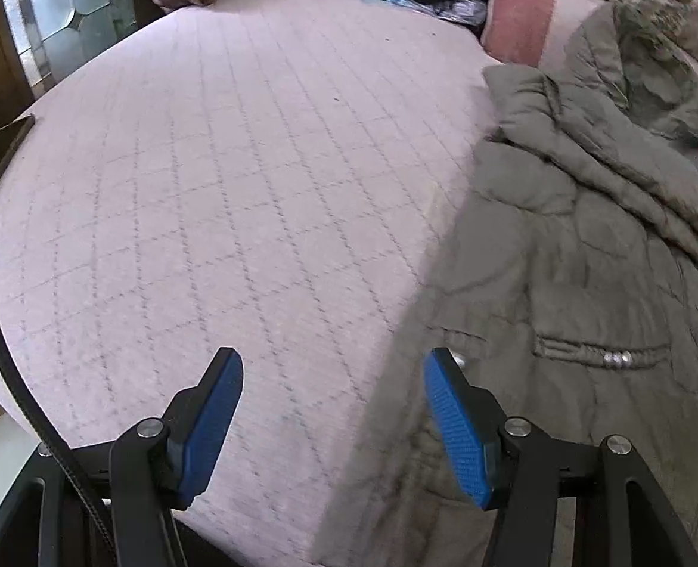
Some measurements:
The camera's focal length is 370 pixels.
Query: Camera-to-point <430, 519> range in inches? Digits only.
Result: 5.4
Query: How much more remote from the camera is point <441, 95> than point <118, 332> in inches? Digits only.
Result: 7.5
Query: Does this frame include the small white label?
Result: No.
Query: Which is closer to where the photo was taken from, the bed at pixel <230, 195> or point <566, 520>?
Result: point <566, 520>
